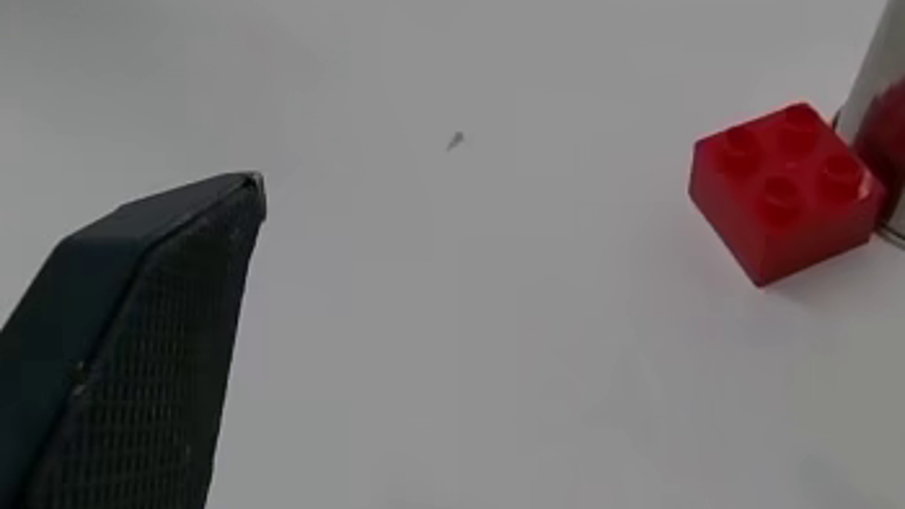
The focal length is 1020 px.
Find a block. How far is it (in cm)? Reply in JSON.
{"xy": [784, 189], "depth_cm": 21.9}
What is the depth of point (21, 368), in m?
0.065
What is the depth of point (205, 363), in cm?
8.4
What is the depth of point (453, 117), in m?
0.260
